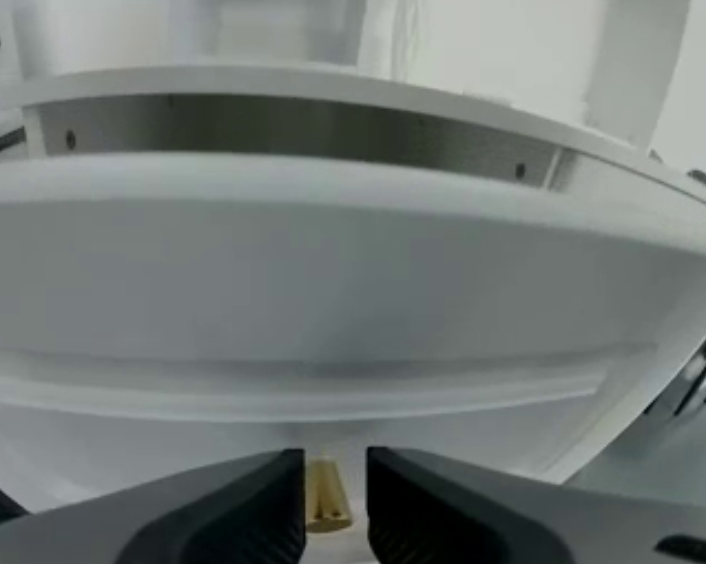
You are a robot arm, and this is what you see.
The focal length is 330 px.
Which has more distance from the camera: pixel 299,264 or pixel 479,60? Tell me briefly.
It would be pixel 479,60.
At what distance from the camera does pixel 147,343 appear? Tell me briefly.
0.092 metres or so.
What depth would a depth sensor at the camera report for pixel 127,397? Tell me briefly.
It's about 0.097 metres away.
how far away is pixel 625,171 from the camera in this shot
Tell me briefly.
Close to 0.235 metres.
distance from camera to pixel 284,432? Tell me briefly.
Depth: 0.107 metres.
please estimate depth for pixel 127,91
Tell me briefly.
It's roughly 0.151 metres from the lens.
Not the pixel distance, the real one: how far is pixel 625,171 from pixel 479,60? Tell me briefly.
Just about 0.647 metres.
